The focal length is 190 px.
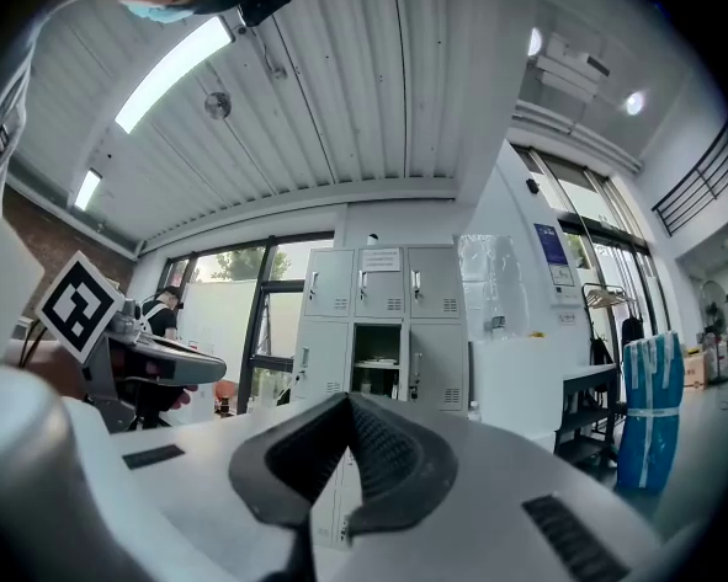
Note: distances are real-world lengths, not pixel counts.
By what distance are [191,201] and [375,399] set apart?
2.975 meters

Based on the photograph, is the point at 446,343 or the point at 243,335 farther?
the point at 243,335

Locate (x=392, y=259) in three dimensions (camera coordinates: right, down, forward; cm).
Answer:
(16.0, -18.1, 104.0)

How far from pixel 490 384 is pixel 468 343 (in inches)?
8.63

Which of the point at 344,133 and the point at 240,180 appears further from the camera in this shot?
the point at 240,180

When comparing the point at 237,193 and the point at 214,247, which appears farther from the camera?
the point at 214,247

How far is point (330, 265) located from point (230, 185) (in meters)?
1.706

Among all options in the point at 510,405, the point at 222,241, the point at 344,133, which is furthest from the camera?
the point at 222,241

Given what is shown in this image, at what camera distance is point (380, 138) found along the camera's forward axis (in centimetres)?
132.0

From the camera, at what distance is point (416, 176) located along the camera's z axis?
67.13 inches

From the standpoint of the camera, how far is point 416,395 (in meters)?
0.775

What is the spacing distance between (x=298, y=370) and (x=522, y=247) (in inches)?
81.04

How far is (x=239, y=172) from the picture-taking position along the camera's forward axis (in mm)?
1492

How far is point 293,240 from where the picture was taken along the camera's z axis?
2.069 m

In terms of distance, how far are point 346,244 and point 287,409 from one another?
1.623 metres

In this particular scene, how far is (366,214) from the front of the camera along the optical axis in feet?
5.673

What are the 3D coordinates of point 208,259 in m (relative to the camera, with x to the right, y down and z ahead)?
(-2.283, -0.496, 2.225)

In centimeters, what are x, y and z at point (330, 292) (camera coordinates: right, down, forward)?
(-18.3, 0.7, 101.1)

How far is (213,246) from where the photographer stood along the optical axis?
2223 millimetres

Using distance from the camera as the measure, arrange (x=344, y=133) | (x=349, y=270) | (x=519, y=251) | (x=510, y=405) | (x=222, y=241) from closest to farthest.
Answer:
(x=510, y=405) → (x=349, y=270) → (x=344, y=133) → (x=519, y=251) → (x=222, y=241)

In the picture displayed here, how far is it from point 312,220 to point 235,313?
1.351 meters

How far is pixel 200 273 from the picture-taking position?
7.080 feet

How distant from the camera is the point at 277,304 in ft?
5.994
